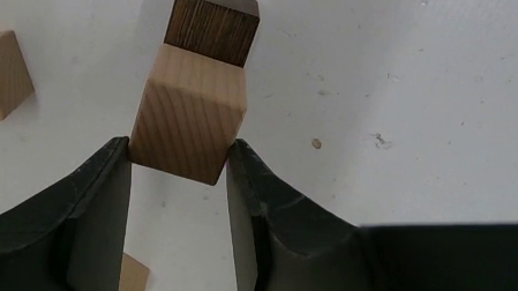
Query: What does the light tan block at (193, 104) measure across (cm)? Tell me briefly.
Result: It's about 2.8cm across.
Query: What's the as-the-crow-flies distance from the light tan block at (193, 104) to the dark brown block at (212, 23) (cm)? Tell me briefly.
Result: Around 3.8cm, point to point.
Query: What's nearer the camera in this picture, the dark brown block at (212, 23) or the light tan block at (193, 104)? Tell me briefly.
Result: The light tan block, it seems.
